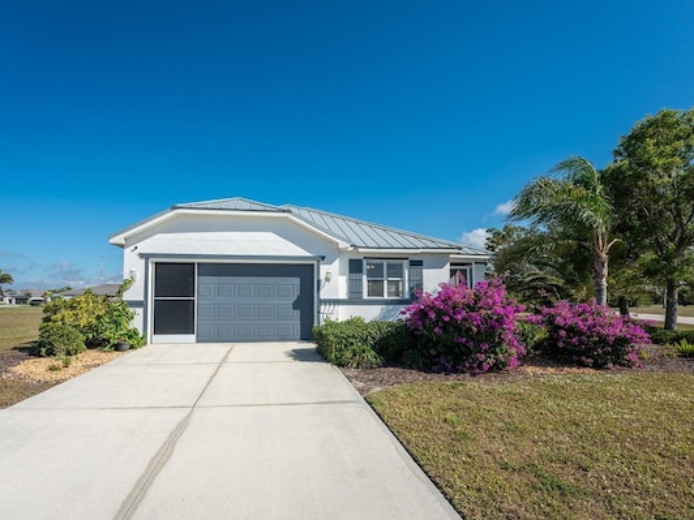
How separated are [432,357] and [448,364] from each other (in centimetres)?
38

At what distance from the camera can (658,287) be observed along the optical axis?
1377cm

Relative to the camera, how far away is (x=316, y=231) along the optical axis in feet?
38.8

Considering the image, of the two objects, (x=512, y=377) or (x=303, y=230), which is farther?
(x=303, y=230)

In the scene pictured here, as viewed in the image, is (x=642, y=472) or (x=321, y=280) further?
(x=321, y=280)

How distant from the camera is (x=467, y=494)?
3.09 meters

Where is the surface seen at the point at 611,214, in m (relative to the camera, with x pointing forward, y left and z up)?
(11.04, -7.69, 1.33)

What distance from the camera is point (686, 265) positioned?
1134cm

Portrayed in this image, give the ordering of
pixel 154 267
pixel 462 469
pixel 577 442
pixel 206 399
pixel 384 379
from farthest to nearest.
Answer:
1. pixel 154 267
2. pixel 384 379
3. pixel 206 399
4. pixel 577 442
5. pixel 462 469

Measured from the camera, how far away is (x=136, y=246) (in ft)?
35.9

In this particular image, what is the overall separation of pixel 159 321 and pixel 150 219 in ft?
9.82

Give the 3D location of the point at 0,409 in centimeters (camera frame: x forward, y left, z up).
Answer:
(517, 482, -209)

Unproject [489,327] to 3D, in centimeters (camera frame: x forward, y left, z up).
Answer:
(741, -280, -133)

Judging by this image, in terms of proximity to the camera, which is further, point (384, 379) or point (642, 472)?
point (384, 379)

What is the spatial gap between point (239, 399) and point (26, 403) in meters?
3.07

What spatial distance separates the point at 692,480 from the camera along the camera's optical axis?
3.39 metres

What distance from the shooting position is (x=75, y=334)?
909 centimetres

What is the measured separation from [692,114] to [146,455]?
53.3ft

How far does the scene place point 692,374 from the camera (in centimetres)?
760

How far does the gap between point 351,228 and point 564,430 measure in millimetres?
10924

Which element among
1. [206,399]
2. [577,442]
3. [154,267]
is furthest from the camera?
[154,267]

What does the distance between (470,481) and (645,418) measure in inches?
127

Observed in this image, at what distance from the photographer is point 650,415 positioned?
508 cm
